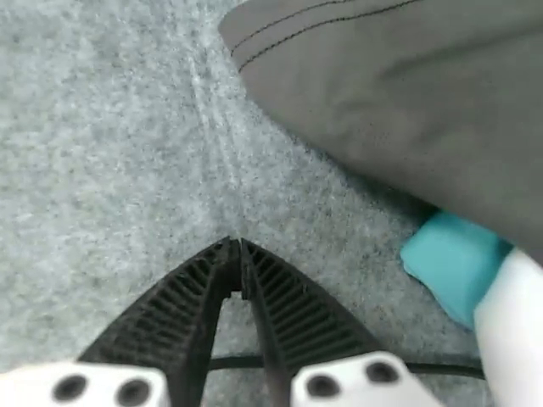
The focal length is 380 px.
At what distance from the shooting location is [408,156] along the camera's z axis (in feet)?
0.481

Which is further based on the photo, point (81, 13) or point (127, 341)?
point (81, 13)

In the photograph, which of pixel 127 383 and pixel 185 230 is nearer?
pixel 127 383

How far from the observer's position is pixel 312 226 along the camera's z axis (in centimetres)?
15.4

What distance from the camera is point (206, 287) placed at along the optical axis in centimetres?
10.5

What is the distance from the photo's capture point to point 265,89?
14.7 cm

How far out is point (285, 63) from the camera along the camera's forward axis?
0.146 meters

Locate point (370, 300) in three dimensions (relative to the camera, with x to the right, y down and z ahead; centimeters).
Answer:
(4.2, 4.2, 15.7)

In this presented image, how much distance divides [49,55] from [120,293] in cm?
9.1

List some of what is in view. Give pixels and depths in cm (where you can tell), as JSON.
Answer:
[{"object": "olive shirt", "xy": [399, 94], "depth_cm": 15.1}, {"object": "teal shirt", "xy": [450, 264]}, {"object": "black cable", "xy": [441, 369]}]

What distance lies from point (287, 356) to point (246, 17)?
0.125m

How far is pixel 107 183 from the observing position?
0.471 ft

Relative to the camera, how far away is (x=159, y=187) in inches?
5.54

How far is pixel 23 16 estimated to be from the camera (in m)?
0.142

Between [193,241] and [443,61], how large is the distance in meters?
0.120

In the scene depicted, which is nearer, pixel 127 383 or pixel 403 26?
pixel 127 383

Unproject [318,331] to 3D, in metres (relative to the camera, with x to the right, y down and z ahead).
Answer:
(0.012, 0.032, 0.091)

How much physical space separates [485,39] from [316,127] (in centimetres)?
7.8
